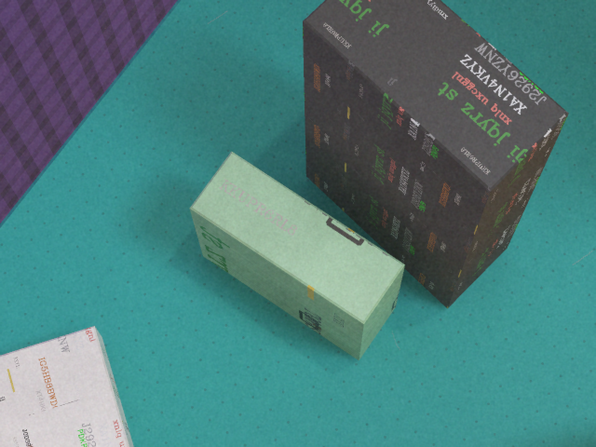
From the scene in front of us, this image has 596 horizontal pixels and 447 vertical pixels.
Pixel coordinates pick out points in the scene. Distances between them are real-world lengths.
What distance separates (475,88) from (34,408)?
23.9 cm

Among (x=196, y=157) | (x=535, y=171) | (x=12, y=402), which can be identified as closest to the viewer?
(x=535, y=171)

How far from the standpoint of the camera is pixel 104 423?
623 millimetres

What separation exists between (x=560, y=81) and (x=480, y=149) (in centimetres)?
20.3

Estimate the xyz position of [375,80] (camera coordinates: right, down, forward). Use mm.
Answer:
(26, -48, 506)

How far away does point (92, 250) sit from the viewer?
0.670 meters

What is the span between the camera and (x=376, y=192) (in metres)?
0.605

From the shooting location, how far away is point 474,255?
0.592m

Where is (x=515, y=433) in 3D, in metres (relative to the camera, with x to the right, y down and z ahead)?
(0.092, 0.089, 0.645)

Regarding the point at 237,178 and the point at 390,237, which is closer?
the point at 237,178

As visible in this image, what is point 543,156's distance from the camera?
0.534 meters

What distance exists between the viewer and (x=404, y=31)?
0.511 meters

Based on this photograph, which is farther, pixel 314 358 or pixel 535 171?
pixel 314 358

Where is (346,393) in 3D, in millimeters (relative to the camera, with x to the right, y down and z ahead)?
(21, 73, 651)

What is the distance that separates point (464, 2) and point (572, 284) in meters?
0.140

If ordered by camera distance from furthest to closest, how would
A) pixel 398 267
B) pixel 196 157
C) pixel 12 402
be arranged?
pixel 196 157 > pixel 12 402 > pixel 398 267

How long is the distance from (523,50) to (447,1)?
0.138 ft

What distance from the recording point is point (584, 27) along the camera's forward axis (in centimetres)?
69.6

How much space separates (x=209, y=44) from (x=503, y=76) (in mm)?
221

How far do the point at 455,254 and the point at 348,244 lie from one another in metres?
0.042

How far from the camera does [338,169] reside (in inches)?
24.60

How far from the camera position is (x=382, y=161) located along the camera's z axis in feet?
1.857
